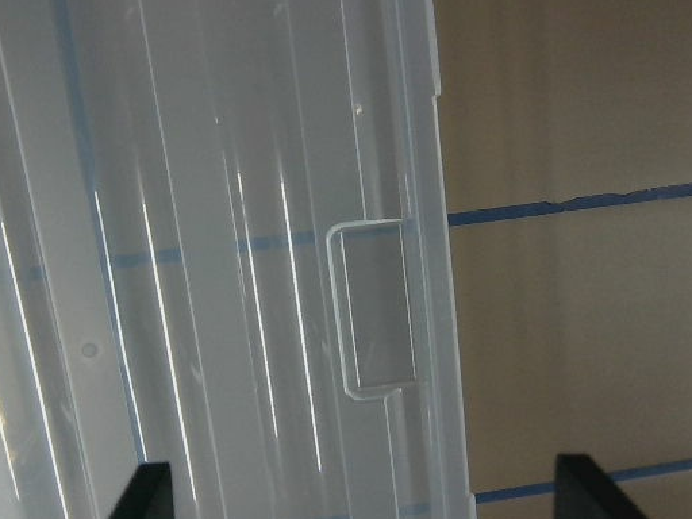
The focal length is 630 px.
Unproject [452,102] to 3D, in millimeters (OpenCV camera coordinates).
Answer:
(78, -117, 468)

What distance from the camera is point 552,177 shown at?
19.28 inches

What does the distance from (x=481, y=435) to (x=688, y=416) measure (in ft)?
0.59

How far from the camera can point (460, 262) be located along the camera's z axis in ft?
1.63

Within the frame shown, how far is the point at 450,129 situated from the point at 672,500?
0.38 m

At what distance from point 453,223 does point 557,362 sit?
147 mm

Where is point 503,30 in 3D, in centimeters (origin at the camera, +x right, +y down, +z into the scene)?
(11.5, -16.7, 46.2)

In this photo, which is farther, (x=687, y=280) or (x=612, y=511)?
(x=687, y=280)

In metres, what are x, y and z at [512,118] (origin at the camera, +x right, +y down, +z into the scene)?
(0.125, -0.106, 0.476)

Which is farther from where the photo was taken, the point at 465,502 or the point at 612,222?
the point at 612,222

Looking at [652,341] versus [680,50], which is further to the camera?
[652,341]

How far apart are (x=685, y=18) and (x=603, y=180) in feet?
0.44

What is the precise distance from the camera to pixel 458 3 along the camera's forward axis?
0.45m

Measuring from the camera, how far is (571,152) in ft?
1.60

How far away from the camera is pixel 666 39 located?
0.48m

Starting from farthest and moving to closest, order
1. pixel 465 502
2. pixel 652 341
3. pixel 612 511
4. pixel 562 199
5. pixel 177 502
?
pixel 652 341, pixel 562 199, pixel 177 502, pixel 465 502, pixel 612 511

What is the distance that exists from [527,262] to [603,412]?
14.8 cm

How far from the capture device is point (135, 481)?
0.13 metres

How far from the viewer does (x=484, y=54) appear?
0.46 meters

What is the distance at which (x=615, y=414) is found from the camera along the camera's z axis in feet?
1.77

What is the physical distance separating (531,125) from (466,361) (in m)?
0.19

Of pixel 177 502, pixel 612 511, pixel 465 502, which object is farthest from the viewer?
pixel 177 502

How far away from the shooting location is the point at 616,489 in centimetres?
13.1
